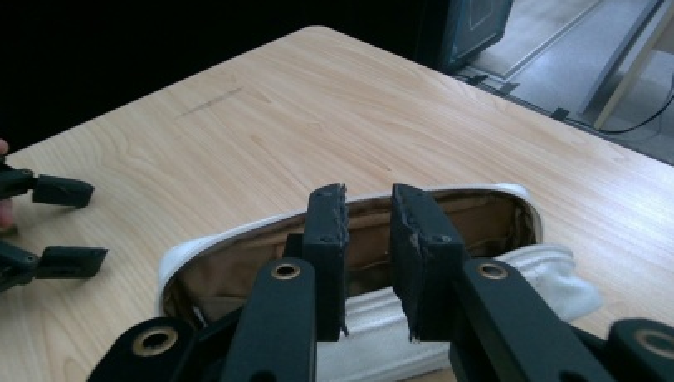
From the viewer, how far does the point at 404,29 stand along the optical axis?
1.265 meters

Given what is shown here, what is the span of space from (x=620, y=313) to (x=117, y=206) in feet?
1.329

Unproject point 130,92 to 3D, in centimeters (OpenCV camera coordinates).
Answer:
(-47.6, -22.8, 82.8)

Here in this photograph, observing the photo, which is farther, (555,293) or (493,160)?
(493,160)

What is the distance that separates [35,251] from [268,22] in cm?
91.5

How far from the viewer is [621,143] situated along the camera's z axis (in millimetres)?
1332

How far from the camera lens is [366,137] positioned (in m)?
0.380

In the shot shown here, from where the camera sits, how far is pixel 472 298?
2.63 inches

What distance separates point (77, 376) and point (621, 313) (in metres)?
0.362

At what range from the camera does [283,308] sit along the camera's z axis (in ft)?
0.199

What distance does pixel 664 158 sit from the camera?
1.272 m

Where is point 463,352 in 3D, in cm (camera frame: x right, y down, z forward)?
(2.6, 3.3, 7.2)

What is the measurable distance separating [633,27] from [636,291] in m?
1.424

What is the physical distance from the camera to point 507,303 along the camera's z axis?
6.2 cm

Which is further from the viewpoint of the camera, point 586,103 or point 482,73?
point 482,73

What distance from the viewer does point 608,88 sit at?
4.667ft

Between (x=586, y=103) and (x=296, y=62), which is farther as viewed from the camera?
(x=586, y=103)
